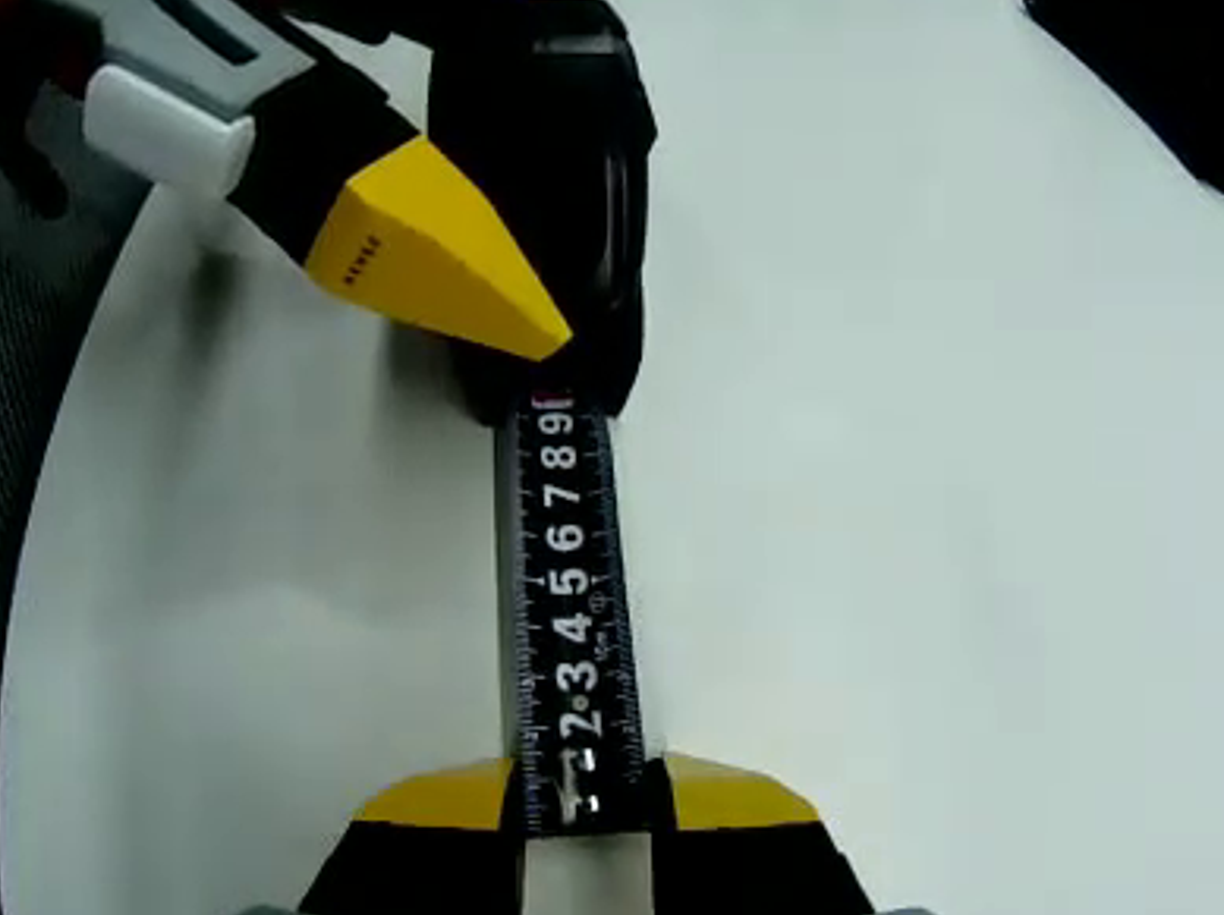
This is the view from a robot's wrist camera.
Operator: What's the depth of the tape measure in this frame, in m? Tell me briefly.
Robot: Maybe 0.114m.
Operator: In the real world, how wide is the tape measure, in m? Tell me briefly.
Robot: Probably around 0.023m.
